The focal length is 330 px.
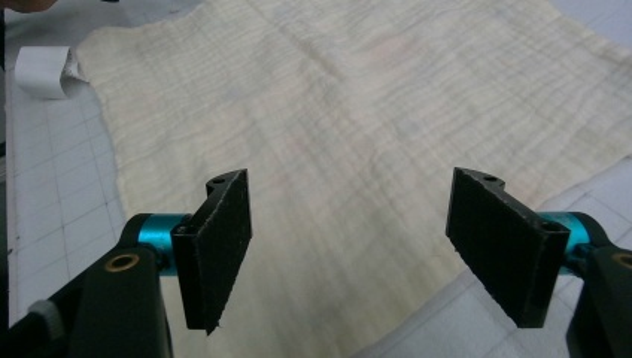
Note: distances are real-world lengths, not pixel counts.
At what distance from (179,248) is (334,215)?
9.1cm

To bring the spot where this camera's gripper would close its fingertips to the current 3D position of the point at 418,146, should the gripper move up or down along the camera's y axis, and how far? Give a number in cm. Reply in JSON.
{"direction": "up", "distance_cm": 2.3}

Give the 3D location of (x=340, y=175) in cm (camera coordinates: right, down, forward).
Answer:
(1.2, -0.2, 16.2)

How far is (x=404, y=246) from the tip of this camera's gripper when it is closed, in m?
0.04

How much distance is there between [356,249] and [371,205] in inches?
0.91

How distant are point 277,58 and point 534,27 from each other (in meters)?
0.17

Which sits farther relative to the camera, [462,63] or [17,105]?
[17,105]

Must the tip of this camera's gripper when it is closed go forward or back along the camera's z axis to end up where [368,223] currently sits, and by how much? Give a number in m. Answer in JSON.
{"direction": "forward", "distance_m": 0.033}

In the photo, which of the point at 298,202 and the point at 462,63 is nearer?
the point at 298,202

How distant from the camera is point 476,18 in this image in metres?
0.22

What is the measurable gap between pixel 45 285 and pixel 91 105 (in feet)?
0.43

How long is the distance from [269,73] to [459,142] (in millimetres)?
129

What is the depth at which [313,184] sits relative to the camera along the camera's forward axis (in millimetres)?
161

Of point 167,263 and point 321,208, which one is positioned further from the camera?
point 321,208

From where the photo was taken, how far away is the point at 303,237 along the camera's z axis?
5.72 inches

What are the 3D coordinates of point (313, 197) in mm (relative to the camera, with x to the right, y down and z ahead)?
(-1, 9, 157)

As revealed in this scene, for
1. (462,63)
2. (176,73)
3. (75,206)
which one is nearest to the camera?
(75,206)

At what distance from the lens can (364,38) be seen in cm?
22.7

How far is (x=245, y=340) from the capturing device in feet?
0.41

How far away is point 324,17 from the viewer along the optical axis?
24.9 cm

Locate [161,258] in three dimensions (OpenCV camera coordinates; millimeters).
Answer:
(-33, 17, 70)

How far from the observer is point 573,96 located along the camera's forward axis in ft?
0.56

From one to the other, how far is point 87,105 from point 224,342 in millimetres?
198

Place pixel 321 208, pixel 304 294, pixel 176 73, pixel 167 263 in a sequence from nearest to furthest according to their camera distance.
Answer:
pixel 167 263
pixel 304 294
pixel 321 208
pixel 176 73

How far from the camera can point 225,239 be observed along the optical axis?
0.08 m

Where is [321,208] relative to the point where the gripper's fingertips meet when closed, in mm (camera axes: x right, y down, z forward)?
(-6, 7, 41)

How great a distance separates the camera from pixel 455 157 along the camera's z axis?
15.9cm
